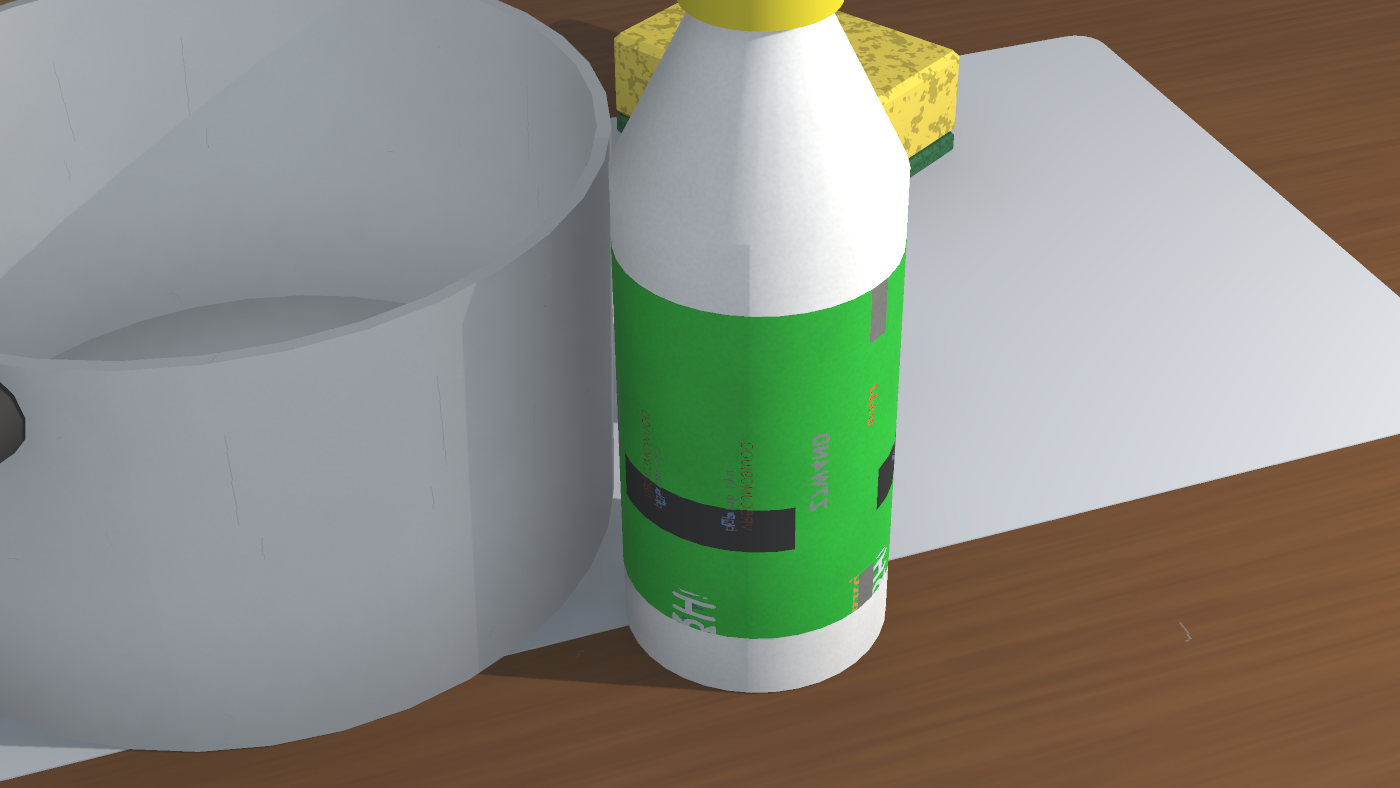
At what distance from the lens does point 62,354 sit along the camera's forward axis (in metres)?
0.530

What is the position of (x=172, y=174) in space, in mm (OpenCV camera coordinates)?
(-132, -55, 525)

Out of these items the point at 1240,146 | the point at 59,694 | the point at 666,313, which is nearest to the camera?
the point at 666,313

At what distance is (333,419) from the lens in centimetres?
38.2

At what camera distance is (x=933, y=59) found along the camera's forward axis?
1.955ft

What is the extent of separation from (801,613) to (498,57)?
15.4 cm

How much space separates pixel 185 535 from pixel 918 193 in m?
0.276

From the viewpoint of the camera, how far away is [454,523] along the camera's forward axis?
41.3 centimetres

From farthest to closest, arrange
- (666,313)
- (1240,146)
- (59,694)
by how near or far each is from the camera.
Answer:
1. (1240,146)
2. (59,694)
3. (666,313)

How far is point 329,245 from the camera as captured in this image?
0.542 metres

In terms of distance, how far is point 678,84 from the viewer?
1.227 feet

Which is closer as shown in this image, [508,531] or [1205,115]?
[508,531]

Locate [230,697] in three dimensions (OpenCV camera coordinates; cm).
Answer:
(-9.2, 6.0, 41.4)

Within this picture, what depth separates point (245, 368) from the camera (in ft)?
1.211

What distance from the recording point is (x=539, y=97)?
0.481m

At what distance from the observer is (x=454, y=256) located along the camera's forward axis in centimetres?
53.2

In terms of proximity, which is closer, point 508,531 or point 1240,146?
point 508,531

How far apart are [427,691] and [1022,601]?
0.129 m

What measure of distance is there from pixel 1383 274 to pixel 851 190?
0.244m

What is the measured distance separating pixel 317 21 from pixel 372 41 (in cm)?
1.4

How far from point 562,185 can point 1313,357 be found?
19.6 cm

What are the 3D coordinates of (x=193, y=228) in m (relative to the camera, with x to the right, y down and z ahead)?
(-0.129, -0.042, 0.535)
